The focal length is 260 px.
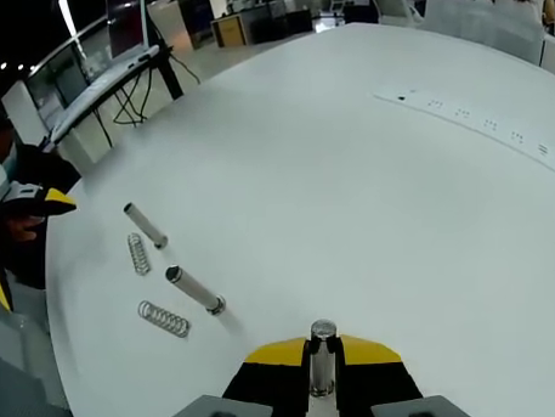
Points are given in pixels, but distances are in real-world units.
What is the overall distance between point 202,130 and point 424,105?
0.337m

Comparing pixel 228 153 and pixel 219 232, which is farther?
pixel 228 153

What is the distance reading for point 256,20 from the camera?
4092 mm

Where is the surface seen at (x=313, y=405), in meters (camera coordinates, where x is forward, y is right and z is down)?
(0.122, 0.018, 0.119)

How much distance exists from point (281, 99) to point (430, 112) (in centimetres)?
23.1

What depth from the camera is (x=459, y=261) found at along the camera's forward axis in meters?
0.152

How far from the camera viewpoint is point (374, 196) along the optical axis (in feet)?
0.702

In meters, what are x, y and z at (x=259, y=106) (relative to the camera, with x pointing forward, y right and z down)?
(0.394, -0.033, -0.165)

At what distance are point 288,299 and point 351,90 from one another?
331 millimetres

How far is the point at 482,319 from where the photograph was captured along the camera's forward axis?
0.392 ft

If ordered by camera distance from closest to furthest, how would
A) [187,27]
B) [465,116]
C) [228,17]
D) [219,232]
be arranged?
[219,232], [465,116], [228,17], [187,27]

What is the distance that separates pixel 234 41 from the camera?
4.470 meters

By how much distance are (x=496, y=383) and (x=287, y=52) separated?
2.460ft

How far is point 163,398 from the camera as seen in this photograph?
143mm

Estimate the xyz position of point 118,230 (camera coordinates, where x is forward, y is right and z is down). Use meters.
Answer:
(0.288, -0.208, 0.024)

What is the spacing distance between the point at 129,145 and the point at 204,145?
0.807 ft

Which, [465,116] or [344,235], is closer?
[344,235]

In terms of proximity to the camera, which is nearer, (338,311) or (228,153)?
(338,311)

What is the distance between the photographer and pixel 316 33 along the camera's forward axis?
2.425ft

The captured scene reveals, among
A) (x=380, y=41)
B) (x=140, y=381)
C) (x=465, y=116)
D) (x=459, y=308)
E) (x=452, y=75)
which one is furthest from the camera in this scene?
(x=380, y=41)

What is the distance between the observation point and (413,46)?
19.68 inches

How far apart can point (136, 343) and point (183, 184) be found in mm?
192

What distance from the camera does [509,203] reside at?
166 mm
